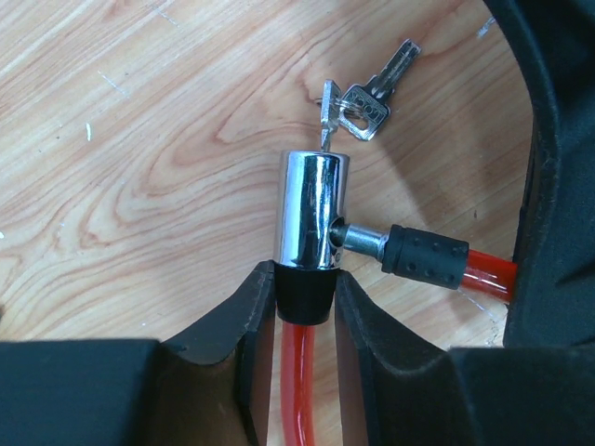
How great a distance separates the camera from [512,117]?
14.8cm

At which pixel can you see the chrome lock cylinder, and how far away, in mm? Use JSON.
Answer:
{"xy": [310, 208], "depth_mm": 131}

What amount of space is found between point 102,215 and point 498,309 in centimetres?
17.0

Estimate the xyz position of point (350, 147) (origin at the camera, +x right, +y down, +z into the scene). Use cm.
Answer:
(2.1, -3.0, 15.8)

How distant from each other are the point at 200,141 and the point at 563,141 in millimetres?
130

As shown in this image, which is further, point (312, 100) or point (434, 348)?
point (312, 100)

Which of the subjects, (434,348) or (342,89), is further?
(342,89)

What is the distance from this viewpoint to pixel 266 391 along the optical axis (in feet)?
0.373

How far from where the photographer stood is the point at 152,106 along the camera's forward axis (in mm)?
169

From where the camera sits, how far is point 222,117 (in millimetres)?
165

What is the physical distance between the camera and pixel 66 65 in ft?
0.569

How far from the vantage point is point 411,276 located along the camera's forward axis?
13.0 cm

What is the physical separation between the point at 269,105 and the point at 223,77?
2.2cm

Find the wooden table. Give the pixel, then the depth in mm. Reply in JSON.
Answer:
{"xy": [94, 138], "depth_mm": 174}

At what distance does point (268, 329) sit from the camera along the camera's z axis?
0.112 metres

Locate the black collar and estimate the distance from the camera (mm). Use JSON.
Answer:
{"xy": [306, 299], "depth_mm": 137}

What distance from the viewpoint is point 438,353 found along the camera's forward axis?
7.5 cm

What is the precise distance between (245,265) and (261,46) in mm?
88

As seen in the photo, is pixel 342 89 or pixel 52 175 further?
pixel 52 175

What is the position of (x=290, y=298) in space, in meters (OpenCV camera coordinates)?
(-0.002, 0.026, 0.138)
